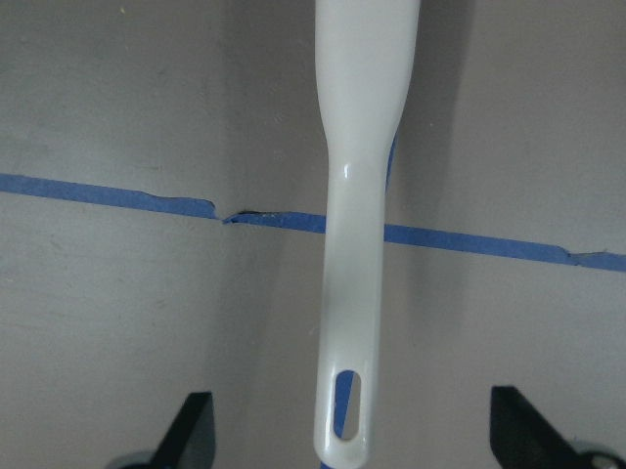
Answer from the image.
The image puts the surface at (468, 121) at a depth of 22.4 centimetres.
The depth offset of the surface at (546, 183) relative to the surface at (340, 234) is 6.0 centimetres.
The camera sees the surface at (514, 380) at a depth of 26.7 centimetres.
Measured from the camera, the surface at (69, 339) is 26.5 centimetres away.
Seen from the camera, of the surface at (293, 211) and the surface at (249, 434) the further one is the surface at (249, 434).
